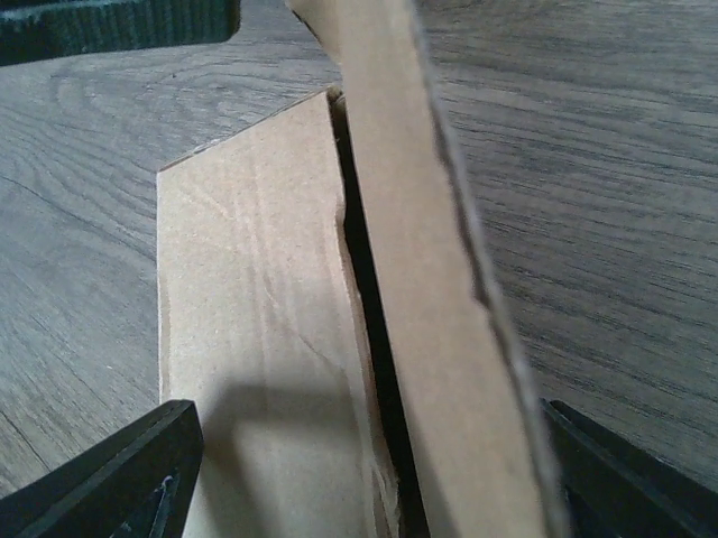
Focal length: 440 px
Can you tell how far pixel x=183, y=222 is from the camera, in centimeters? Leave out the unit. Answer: 11.7
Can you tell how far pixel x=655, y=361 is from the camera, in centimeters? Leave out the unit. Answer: 15.1
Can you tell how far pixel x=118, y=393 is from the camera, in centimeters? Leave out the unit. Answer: 25.2
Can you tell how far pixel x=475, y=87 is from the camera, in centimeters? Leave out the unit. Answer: 20.8
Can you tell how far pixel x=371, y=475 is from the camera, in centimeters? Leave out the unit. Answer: 8.1
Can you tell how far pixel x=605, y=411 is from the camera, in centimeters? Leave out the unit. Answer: 15.4
